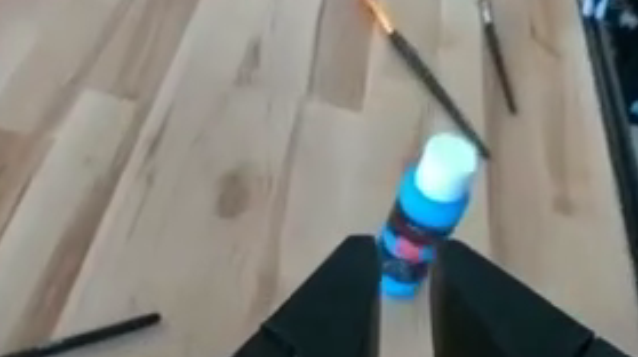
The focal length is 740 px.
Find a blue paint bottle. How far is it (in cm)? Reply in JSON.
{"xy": [435, 186], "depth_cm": 35.2}
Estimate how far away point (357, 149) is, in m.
0.483
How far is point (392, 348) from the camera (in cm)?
38.7
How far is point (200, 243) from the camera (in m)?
0.405
